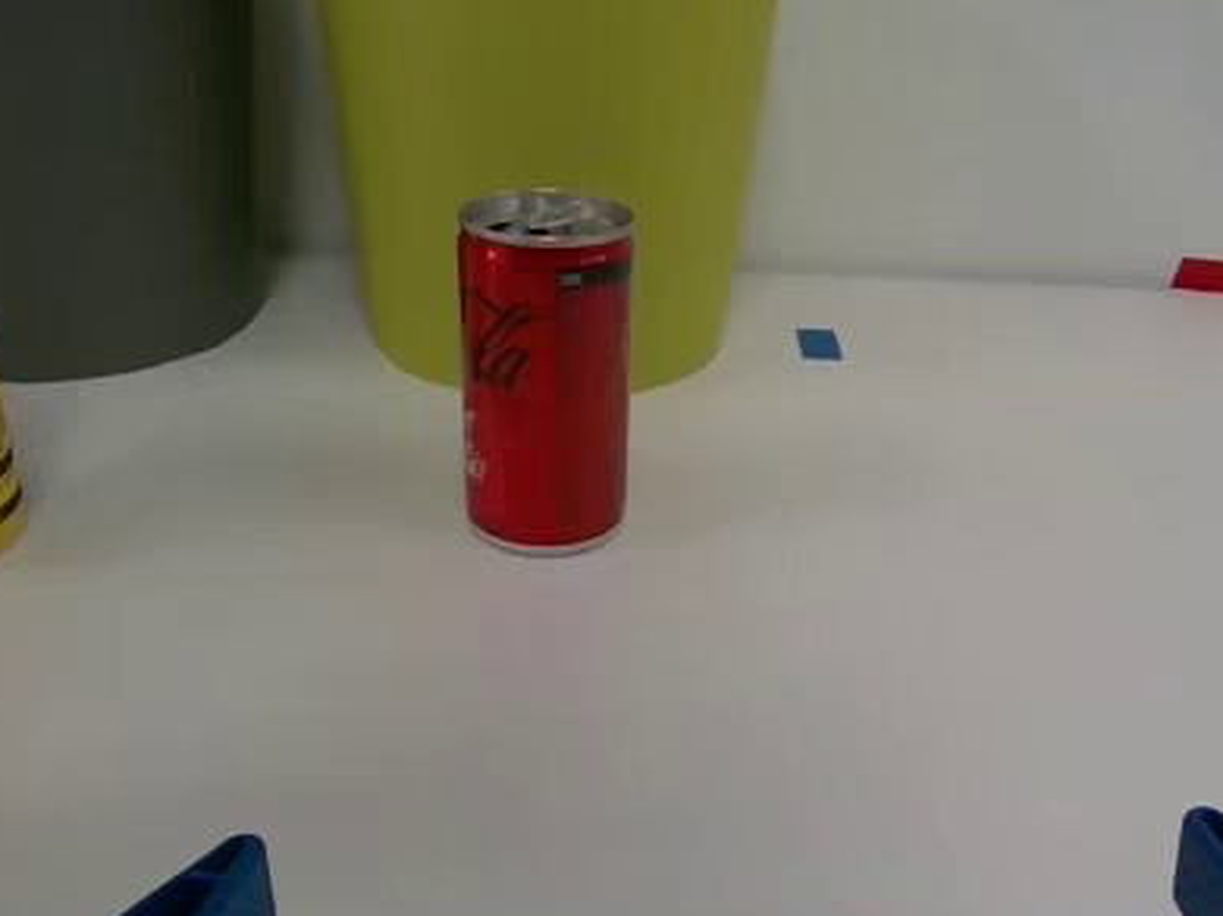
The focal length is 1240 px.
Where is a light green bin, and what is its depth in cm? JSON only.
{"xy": [544, 29], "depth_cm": 42.3}
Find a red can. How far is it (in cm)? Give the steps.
Pixel: (547, 371)
Edge pixels: (545, 192), (545, 550)
Apparent span = 550 - 192 = 358 px
Actual span: about 11.1 cm
Distance from the camera = focal length * actual span / apparent span = 1240 * 11.1 / 358 = 38.4 cm
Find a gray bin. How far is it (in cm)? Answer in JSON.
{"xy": [105, 45], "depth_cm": 43.7}
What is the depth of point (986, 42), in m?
0.62
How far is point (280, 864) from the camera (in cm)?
27.5
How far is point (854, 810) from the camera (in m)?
0.30
